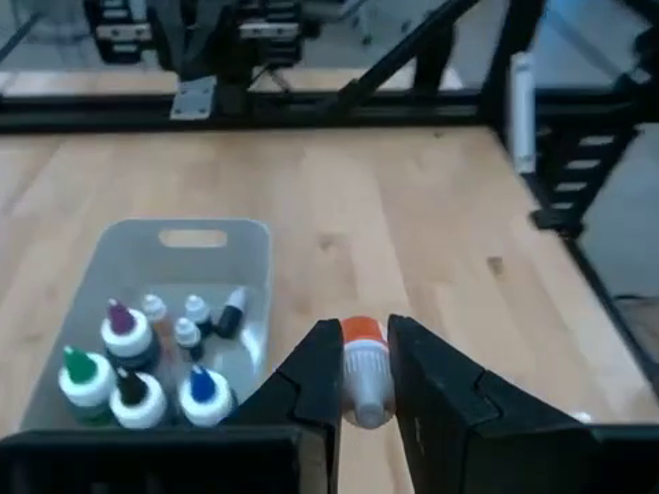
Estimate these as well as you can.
Input: Along the viewing direction, how far away is the small orange-capped food coloring bottle at pixel x=364, y=373? (Unit: cm)
Output: 9.5cm.
Input: Find the real distance, not the image one, between the point at x=206, y=142 and the small orange-capped food coloring bottle at pixel x=364, y=373. (Unit: cm)
Output: 55.1cm.
Input: The point at x=14, y=239 farther than the point at x=133, y=402 by? (Unit: cm)
Output: 21.5cm.
